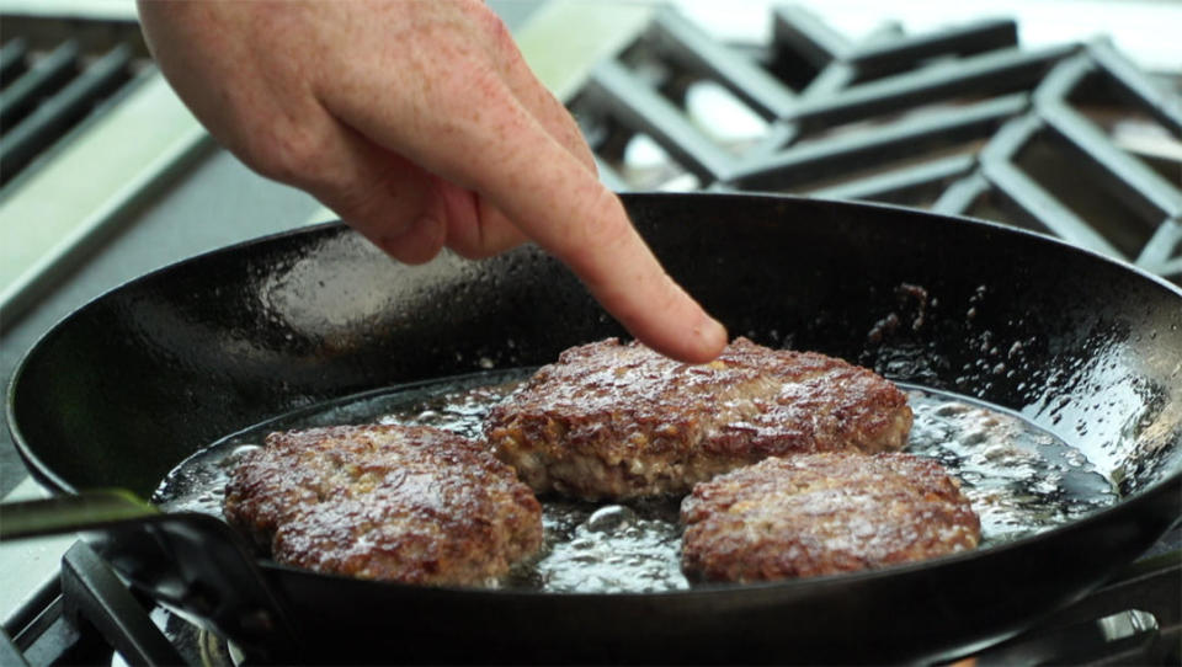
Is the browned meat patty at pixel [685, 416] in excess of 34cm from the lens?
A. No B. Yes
B
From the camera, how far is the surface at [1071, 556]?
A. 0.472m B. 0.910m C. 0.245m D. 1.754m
A
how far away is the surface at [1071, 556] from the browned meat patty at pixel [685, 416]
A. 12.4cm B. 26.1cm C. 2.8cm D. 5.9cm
A
